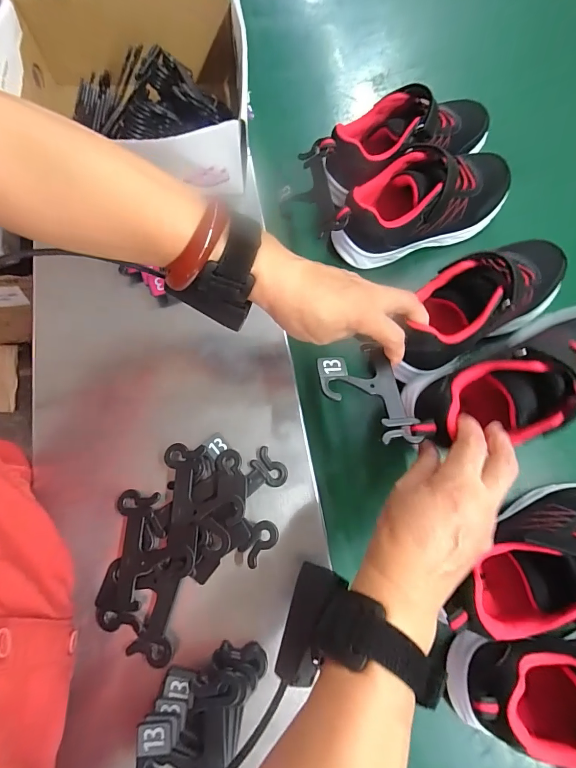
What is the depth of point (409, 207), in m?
0.381
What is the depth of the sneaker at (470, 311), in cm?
36.9
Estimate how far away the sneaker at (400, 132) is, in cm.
43.8
